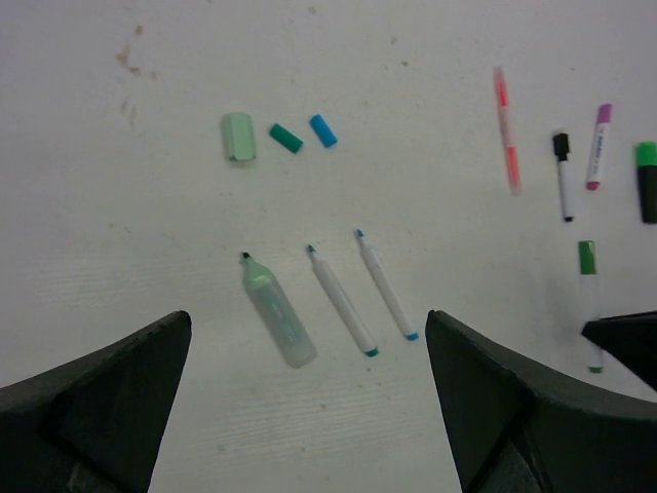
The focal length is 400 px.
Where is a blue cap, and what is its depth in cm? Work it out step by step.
Pixel: (324, 134)
Opposite edges: (313, 116), (332, 145)
Apparent span = √((332 − 313)² + (145 − 116)²) = 35 px
True span ≈ 3.2 cm
Depth = focal length × true span ÷ apparent span = 400 × 3.2 ÷ 35 = 36.6 cm
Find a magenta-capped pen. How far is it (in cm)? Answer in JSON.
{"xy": [593, 174], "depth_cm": 47.4}
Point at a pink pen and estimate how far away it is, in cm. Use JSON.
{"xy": [500, 84], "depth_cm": 45.6}
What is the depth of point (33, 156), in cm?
29.6
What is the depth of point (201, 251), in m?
0.324
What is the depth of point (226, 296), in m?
0.324
